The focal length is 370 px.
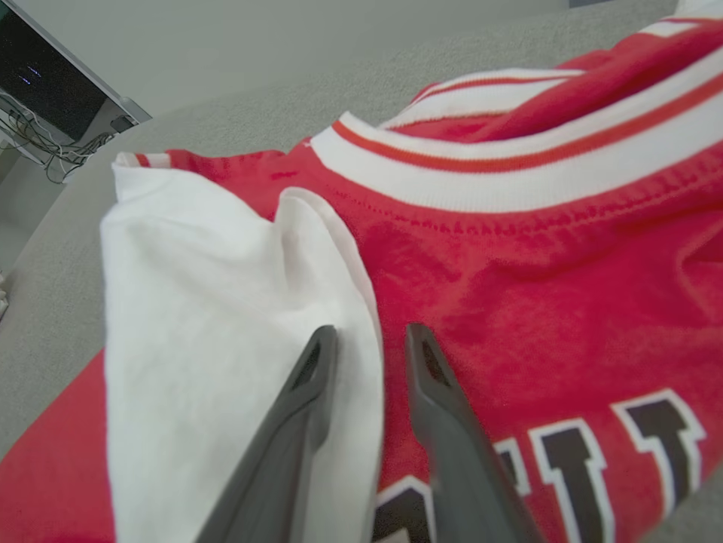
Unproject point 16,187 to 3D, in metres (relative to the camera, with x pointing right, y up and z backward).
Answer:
(-1.937, 0.473, -2.075)

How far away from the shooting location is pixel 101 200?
1.078 ft

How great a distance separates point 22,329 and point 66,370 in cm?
11.0

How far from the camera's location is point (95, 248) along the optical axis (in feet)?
0.919

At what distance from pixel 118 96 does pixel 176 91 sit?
0.194 metres

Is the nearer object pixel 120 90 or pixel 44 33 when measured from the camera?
pixel 44 33

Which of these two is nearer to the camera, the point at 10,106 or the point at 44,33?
the point at 44,33

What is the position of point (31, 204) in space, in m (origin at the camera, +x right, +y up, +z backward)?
(-1.590, 0.326, -1.784)

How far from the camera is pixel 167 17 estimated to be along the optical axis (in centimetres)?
67.2

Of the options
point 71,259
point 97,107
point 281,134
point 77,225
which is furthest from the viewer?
point 97,107

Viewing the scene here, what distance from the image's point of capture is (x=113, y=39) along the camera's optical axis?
0.754 m

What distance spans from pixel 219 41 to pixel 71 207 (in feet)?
1.543

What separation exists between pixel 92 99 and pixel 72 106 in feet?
0.371

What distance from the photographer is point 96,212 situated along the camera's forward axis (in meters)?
0.320

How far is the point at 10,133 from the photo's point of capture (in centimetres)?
169.7

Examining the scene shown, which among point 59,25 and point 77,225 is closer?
point 77,225

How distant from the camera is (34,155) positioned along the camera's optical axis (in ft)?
5.984

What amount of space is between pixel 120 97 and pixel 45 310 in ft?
2.780

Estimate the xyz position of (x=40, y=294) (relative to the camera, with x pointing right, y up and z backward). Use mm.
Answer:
(-258, -18, -293)

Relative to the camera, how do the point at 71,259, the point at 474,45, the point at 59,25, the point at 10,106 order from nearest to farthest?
the point at 474,45, the point at 71,259, the point at 59,25, the point at 10,106

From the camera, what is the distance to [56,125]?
1726 mm

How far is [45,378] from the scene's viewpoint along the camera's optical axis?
0.735 feet

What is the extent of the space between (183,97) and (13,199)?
186.9cm
